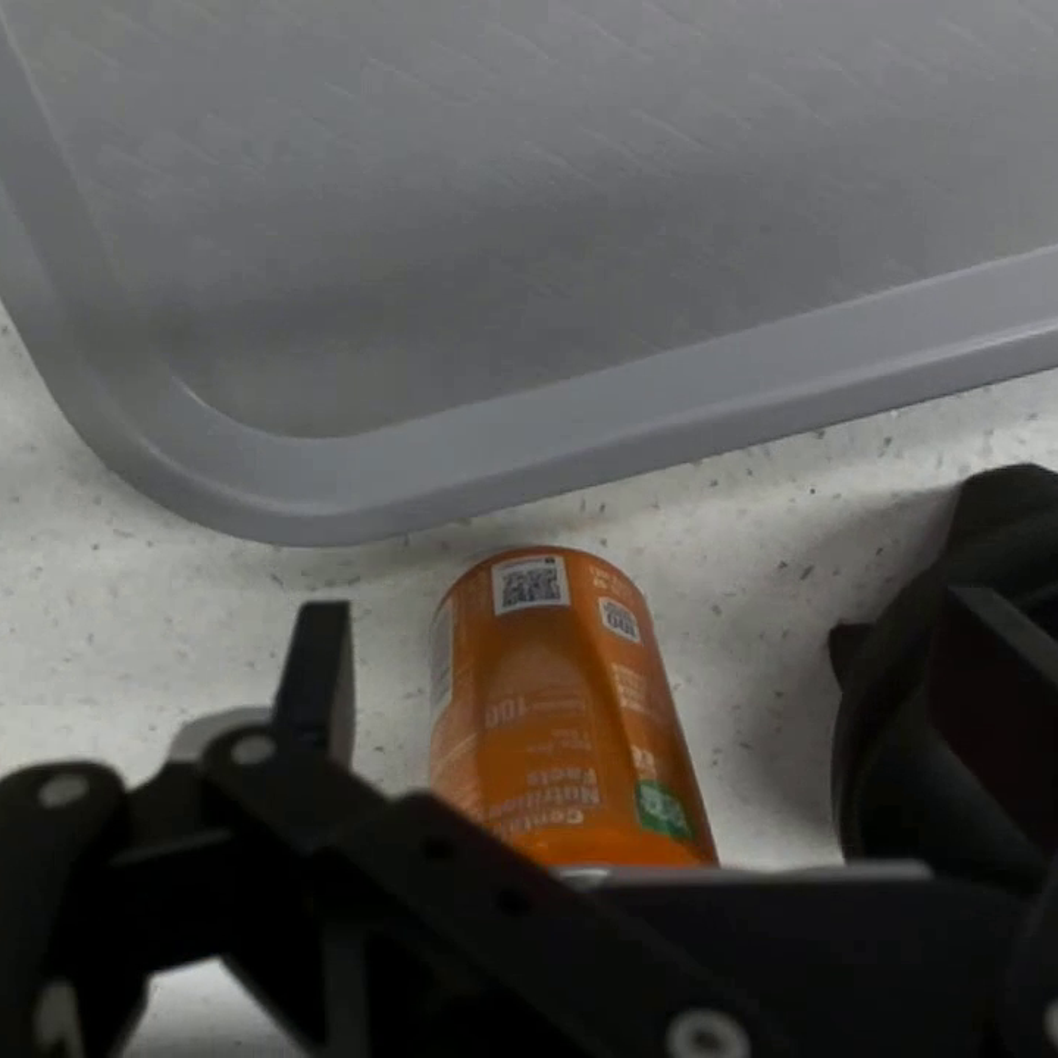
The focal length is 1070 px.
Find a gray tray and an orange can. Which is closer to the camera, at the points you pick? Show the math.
Gray tray: at (440, 259), depth ≈ 23.0 cm
Orange can: at (557, 739), depth ≈ 20.4 cm
Depths: 20.4 < 23.0
Closer to the camera: orange can
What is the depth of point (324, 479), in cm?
24.8
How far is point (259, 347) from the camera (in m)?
0.240
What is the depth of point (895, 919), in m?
0.089
